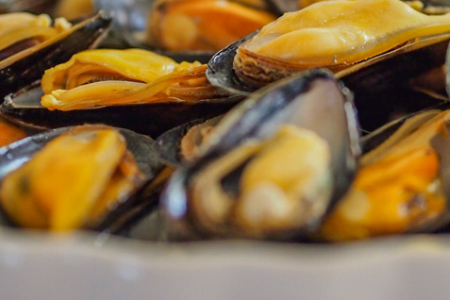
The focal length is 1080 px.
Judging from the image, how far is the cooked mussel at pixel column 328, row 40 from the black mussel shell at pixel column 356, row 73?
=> 0.9 cm
